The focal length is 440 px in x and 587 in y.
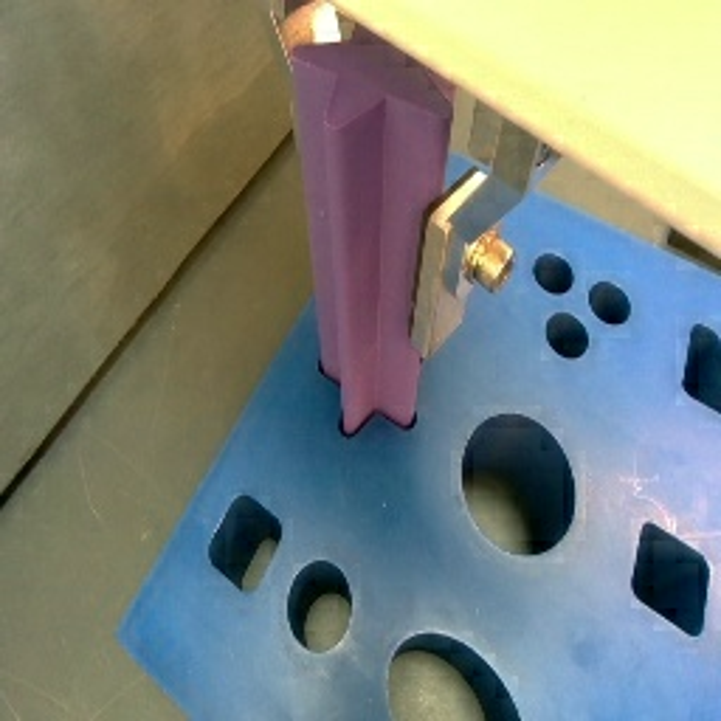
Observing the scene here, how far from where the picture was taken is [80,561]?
0.692 ft

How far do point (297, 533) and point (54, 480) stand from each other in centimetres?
15.2

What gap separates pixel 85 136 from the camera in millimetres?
238

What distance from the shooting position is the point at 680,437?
0.170m

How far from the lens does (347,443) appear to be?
172mm

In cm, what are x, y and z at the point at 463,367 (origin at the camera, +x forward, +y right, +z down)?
(18.4, 4.7, 0.1)

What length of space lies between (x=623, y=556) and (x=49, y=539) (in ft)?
0.830

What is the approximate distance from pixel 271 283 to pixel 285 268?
12 millimetres

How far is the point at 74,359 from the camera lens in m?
0.237

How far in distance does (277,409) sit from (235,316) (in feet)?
0.328

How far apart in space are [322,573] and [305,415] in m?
0.046

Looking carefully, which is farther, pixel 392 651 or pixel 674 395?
pixel 674 395

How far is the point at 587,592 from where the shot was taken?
0.149 metres

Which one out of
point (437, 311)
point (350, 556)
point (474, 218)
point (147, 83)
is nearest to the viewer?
point (474, 218)

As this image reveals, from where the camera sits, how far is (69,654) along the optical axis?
0.640 feet

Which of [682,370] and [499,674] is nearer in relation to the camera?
[499,674]

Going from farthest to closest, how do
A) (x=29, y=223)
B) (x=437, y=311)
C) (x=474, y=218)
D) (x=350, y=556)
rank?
(x=29, y=223) → (x=350, y=556) → (x=437, y=311) → (x=474, y=218)

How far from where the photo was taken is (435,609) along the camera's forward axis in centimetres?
14.6

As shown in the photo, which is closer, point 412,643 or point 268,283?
point 412,643

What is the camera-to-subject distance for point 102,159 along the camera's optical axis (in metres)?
0.244

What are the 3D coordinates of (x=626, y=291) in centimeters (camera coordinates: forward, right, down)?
(19.9, 12.5, -2.5)

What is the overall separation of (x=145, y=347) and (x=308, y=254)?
0.350 ft

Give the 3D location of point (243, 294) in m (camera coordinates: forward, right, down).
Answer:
(0.271, -0.067, -0.032)
